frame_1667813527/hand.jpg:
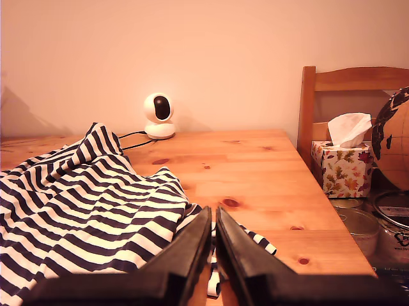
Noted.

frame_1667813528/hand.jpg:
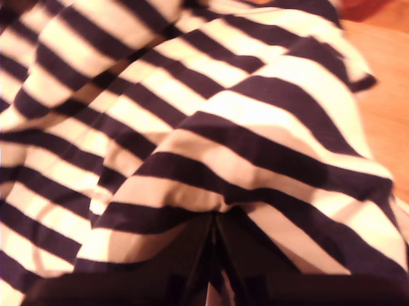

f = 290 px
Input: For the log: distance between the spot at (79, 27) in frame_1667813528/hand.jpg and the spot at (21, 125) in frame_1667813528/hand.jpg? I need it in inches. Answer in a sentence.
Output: From the spot at (79, 27) in frame_1667813528/hand.jpg to the spot at (21, 125) in frame_1667813528/hand.jpg it is 2.2in.
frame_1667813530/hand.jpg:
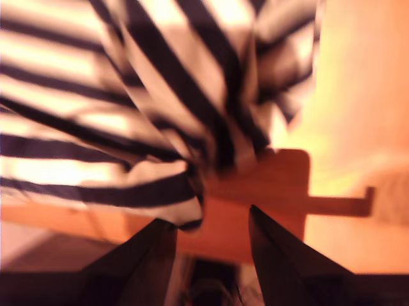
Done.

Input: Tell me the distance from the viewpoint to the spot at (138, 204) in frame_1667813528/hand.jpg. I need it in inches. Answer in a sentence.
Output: The estimated depth of the spot at (138, 204) in frame_1667813528/hand.jpg from the camera is 4.2in.
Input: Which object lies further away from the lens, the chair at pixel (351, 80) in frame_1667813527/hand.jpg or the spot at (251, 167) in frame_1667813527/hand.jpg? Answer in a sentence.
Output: Of the chair at pixel (351, 80) in frame_1667813527/hand.jpg and the spot at (251, 167) in frame_1667813527/hand.jpg, the one sitting further away is the chair at pixel (351, 80) in frame_1667813527/hand.jpg.
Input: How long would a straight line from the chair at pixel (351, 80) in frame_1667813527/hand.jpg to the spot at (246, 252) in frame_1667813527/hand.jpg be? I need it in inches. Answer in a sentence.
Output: Taking depth into account, the chair at pixel (351, 80) in frame_1667813527/hand.jpg and the spot at (246, 252) in frame_1667813527/hand.jpg are 31.0in apart.
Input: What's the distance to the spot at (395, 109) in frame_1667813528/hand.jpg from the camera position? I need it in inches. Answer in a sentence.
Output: In camera coordinates, the spot at (395, 109) in frame_1667813528/hand.jpg has a depth of 5.5in.
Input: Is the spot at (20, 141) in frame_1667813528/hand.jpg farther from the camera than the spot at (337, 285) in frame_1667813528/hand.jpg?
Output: Yes.
